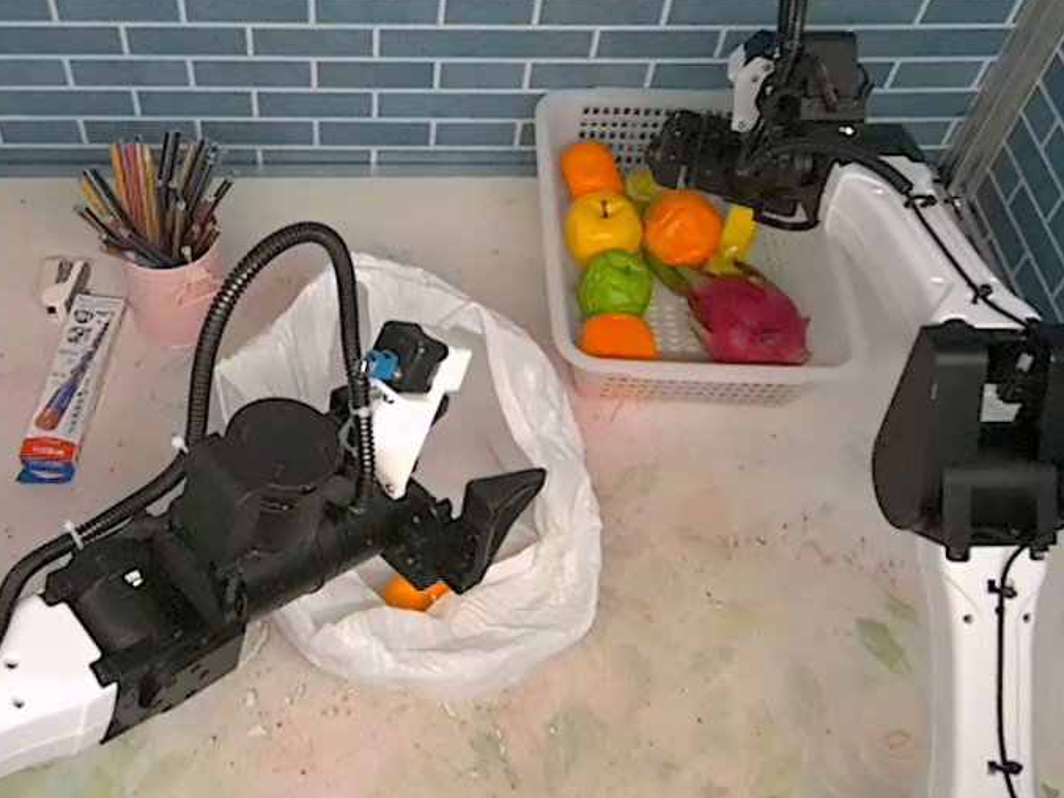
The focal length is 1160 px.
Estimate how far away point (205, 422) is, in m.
0.548
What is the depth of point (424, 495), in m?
0.641
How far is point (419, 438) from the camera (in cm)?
62.7
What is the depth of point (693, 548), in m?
0.967
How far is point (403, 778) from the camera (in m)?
0.844
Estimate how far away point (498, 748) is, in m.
0.857
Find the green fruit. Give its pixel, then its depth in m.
(616, 280), 1.061 m
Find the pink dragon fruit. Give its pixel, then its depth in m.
(740, 320), 1.022 m
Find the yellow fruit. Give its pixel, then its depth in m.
(605, 222), 1.103 m
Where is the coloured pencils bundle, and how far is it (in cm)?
(136, 197), 103.0 cm
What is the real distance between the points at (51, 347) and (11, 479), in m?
0.135
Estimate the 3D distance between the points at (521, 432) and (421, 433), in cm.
24.8
